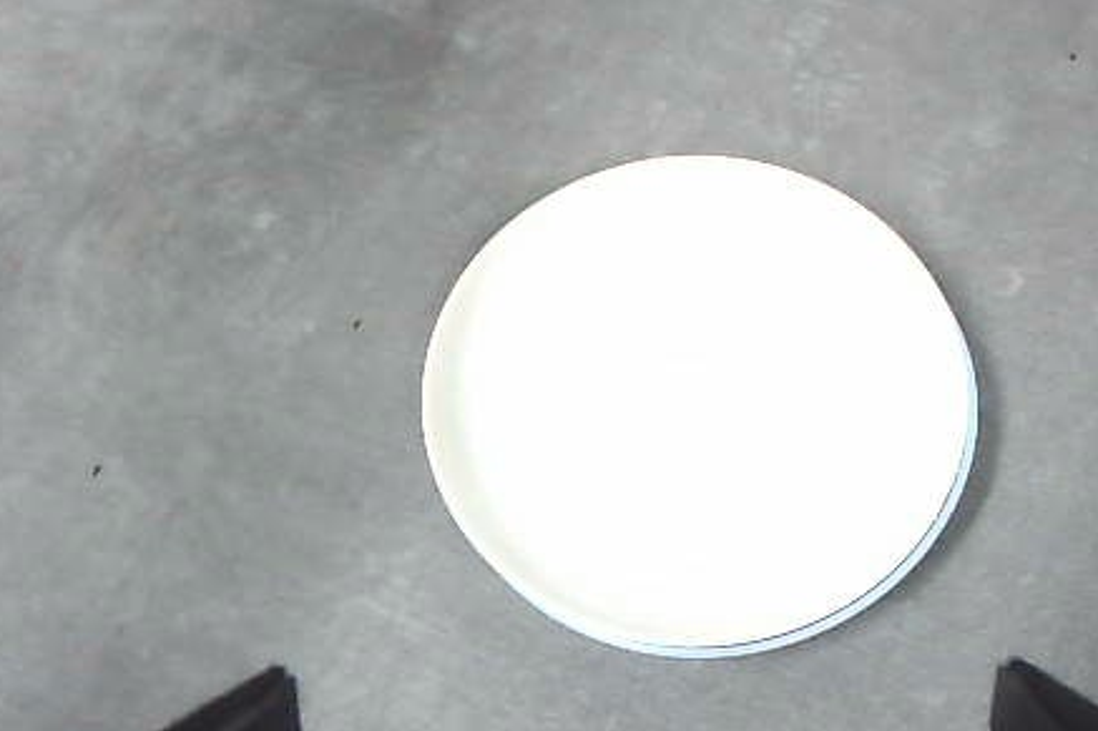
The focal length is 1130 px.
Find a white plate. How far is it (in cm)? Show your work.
Pixel: (699, 398)
Endpoints: (515, 590), (883, 223)
Apparent span = sqrt((883 - 515)^2 + (590 - 223)^2) = 520 px
Physical span: about 20.5 cm
Depth = focal length * physical span / apparent span = 1130 * 20.5 / 520 = 44.5 cm
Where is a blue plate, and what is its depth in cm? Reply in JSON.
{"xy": [958, 503], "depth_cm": 42.1}
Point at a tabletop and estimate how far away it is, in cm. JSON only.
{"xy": [126, 207], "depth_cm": 53.7}
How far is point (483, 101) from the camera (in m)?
0.541
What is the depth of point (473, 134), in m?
0.532
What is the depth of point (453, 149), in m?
0.529
